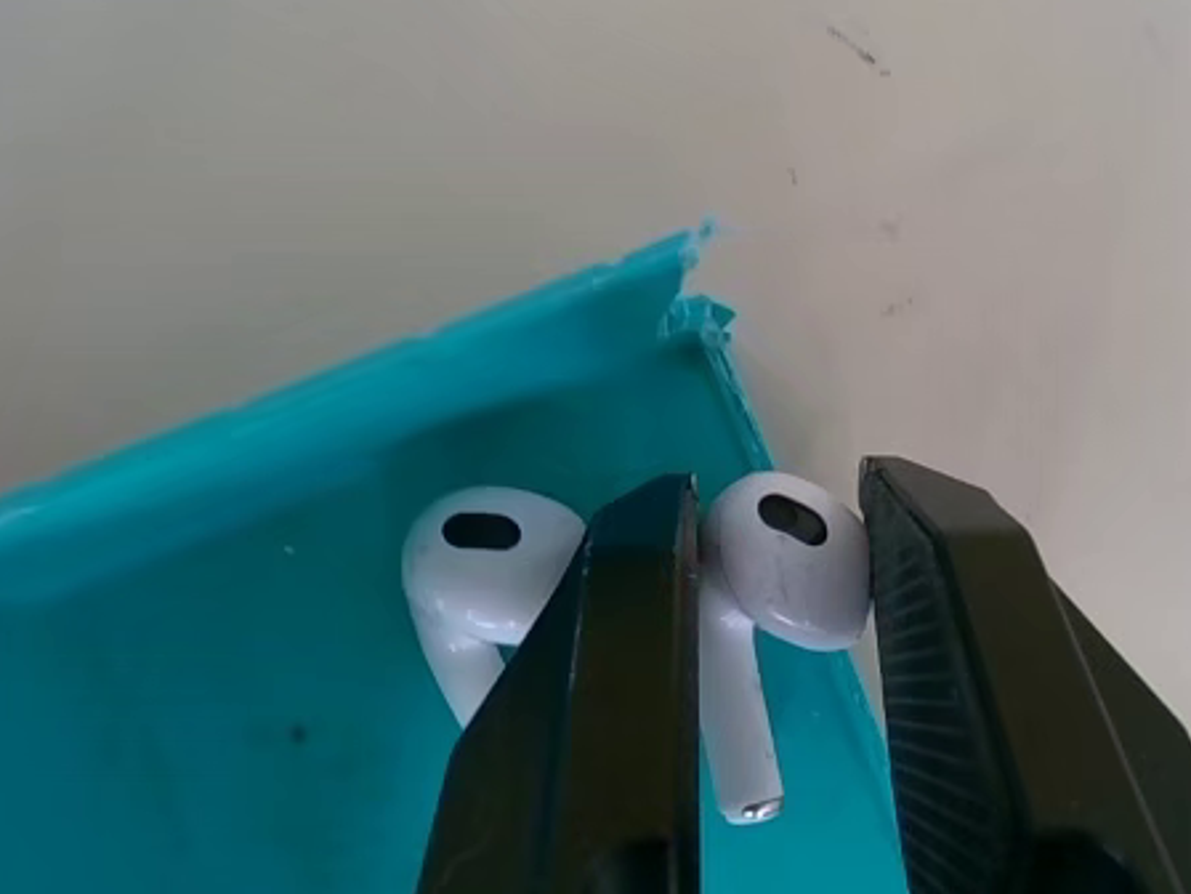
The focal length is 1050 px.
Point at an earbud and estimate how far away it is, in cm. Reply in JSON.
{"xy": [485, 562], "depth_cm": 9.1}
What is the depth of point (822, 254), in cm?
11.9
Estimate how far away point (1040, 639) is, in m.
0.069
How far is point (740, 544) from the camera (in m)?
0.093
